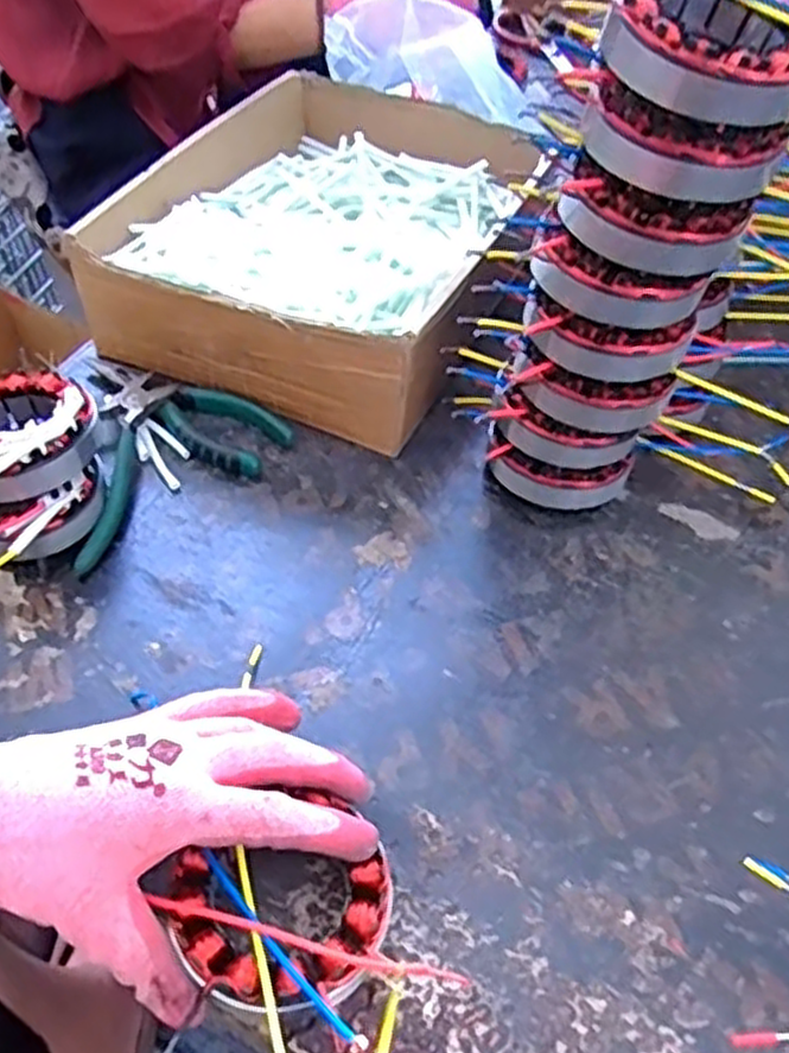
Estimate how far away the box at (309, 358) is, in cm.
63.2
